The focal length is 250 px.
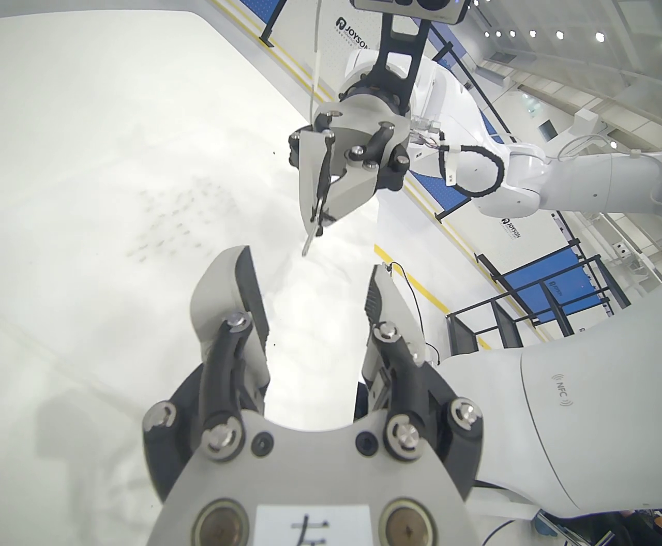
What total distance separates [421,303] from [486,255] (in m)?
2.48

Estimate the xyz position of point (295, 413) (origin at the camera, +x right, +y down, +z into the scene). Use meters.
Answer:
(-0.027, 0.142, 0.248)

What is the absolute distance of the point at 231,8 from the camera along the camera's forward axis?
232.8cm

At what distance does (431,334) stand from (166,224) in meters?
2.05

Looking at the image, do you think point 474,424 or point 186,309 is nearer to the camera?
point 474,424

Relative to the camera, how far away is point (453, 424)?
0.07 metres

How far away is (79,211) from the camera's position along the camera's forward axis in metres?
0.20

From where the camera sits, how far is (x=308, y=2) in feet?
7.20

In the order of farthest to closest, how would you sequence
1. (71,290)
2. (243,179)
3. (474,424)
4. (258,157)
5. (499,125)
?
(499,125), (258,157), (243,179), (71,290), (474,424)

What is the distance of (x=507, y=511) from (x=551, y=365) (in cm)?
21.7

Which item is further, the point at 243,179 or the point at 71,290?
the point at 243,179

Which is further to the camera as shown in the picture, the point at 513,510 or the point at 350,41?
the point at 350,41

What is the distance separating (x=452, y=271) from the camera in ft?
9.57

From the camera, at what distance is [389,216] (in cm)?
247.7

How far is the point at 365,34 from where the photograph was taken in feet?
7.29

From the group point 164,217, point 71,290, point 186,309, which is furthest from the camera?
point 164,217

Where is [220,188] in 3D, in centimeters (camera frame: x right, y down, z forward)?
(-12.9, -10.7, 30.9)

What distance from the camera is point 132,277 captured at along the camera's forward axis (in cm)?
20.2

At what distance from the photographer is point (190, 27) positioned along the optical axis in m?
0.43

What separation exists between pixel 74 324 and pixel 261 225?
0.21m

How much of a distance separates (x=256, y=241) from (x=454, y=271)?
3.14 metres

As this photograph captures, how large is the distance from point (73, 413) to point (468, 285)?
11.722ft

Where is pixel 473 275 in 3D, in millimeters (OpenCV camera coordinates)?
(2127, 37, 3424)
